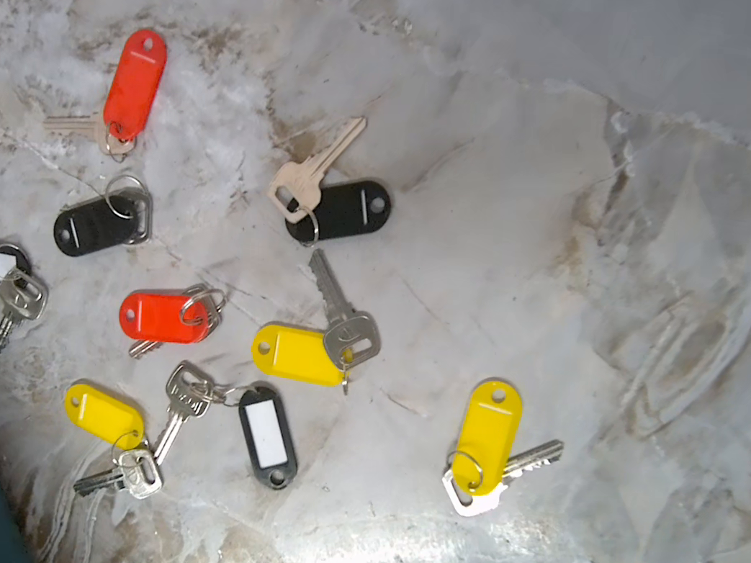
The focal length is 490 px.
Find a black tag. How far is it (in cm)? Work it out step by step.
Location: (353, 209)
Edges: (305, 217), (390, 202)
Size in the image = √((390 - 305)² + (217 - 202)²) = 86 px
True size ≈ 3.9 cm
Depth = focal length × true size / size in the image = 490 × 3.9 / 86 = 22.2 cm
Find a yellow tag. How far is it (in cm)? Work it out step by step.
Location: (286, 350)
Edges: (252, 344), (332, 360)
Size in the image = √((332 - 252)² + (360 - 344)²) = 82 px
True size ≈ 4.0 cm
Depth = focal length × true size / size in the image = 490 × 4.0 / 82 = 23.9 cm
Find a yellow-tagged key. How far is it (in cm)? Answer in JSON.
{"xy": [99, 413], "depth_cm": 25.3}
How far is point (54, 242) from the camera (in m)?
0.253
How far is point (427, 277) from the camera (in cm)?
21.7
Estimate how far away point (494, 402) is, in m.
0.214
